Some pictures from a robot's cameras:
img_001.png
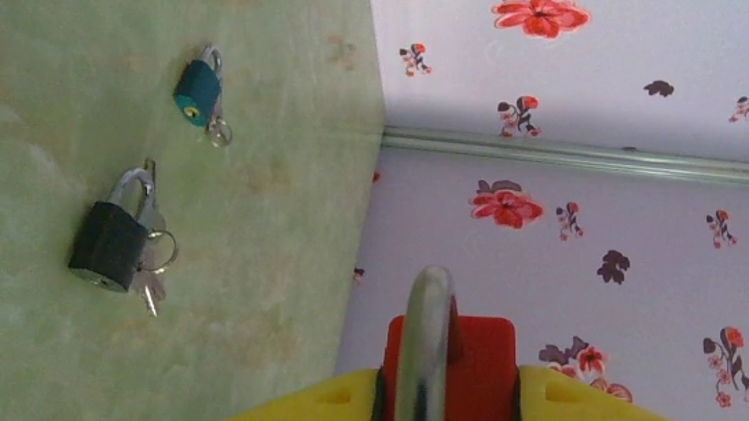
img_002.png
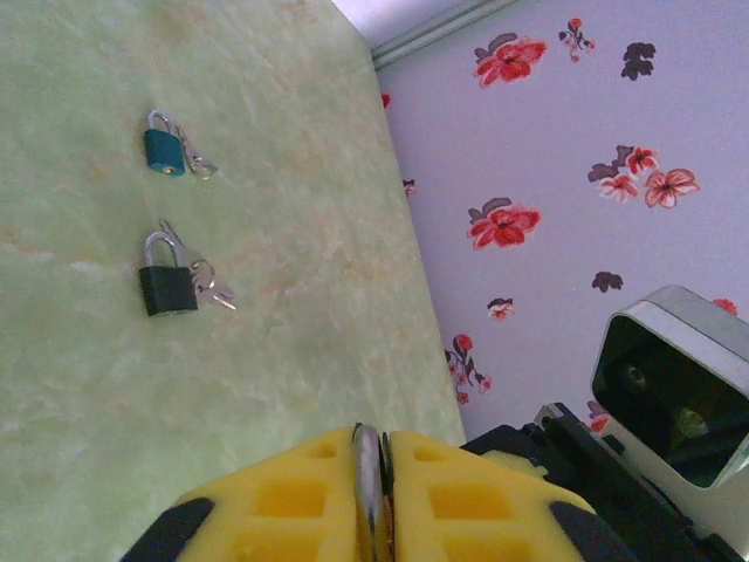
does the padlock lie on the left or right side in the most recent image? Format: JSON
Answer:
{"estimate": "left"}
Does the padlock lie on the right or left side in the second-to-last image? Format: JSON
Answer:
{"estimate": "left"}
